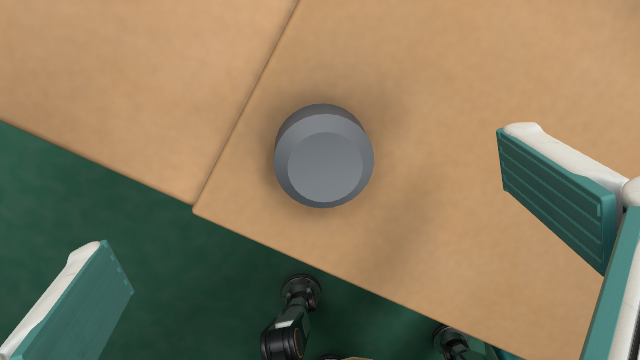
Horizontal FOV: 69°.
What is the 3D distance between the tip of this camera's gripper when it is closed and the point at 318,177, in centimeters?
3.0

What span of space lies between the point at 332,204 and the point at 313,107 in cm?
4.4

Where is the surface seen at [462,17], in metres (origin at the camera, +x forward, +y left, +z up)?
(0.201, -0.061, 0.070)

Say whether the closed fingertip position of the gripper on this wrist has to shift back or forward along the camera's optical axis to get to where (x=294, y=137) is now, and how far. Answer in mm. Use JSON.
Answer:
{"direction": "forward", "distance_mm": 22}

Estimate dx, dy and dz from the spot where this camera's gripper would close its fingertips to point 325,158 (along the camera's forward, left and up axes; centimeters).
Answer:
(2.4, -0.7, 2.1)

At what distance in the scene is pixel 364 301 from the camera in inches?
45.41

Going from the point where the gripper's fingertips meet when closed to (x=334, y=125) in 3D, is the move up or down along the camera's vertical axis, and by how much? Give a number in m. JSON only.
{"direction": "up", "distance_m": 0.035}

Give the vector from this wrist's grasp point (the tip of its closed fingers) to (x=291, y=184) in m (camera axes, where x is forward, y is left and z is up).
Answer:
(0.028, 0.007, 0.010)

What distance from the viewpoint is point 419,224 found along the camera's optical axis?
24.0cm

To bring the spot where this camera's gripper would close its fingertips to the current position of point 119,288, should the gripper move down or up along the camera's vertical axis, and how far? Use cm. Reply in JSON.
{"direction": "down", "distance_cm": 2.7}

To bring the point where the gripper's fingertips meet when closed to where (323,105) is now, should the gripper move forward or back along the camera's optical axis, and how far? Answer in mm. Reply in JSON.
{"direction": "forward", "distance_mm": 35}

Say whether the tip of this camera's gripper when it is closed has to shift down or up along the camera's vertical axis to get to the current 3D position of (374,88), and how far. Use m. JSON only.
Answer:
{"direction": "up", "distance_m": 0.053}

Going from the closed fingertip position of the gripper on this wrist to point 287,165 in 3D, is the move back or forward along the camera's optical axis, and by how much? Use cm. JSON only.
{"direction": "forward", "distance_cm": 2.4}

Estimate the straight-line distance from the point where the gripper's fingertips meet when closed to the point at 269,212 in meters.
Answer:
0.06

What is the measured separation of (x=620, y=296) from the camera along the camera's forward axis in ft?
0.27

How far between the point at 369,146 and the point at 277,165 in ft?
0.13

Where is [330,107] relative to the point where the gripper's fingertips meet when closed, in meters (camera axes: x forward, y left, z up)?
(0.034, -0.010, 0.044)

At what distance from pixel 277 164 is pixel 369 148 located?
0.04m

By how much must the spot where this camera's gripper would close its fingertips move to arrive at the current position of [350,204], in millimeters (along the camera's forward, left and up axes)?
(60, -20, 0)

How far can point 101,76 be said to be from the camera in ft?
0.67
